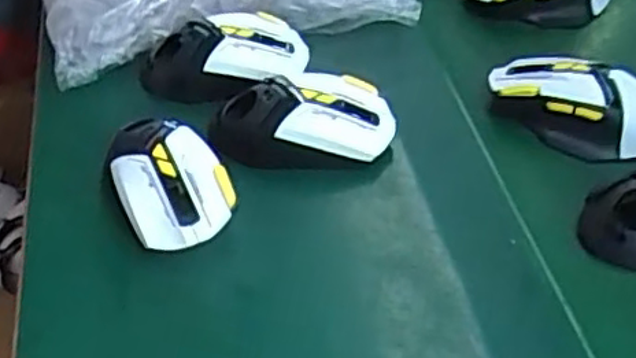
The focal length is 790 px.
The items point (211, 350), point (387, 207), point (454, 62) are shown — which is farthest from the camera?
point (454, 62)

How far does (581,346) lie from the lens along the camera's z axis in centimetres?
41.5

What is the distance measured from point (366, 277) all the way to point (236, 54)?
19.8 cm

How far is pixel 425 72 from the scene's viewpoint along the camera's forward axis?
0.598 metres

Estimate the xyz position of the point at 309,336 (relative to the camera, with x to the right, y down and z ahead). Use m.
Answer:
(-0.005, 0.085, 0.421)

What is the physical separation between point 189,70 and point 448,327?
0.262 metres

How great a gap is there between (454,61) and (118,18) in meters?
0.254

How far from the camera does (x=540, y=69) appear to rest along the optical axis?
564 millimetres

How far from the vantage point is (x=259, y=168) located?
51.7 cm

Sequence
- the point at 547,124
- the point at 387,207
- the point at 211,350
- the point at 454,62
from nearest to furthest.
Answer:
the point at 211,350, the point at 387,207, the point at 547,124, the point at 454,62

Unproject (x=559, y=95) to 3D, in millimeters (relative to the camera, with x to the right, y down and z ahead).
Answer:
(160, -55, 538)

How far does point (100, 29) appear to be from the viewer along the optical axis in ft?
1.883

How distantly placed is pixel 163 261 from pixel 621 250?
0.873ft

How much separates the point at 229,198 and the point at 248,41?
14.6 centimetres

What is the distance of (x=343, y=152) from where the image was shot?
19.84 inches

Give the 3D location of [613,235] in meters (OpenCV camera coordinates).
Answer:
(0.171, 0.033, 0.471)

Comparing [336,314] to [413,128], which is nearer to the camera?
[336,314]

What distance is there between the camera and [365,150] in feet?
1.659

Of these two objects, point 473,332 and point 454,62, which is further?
point 454,62

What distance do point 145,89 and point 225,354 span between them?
24.2cm

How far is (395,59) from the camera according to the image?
0.608 m

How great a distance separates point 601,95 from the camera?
53.3cm

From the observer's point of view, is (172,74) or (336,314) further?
(172,74)
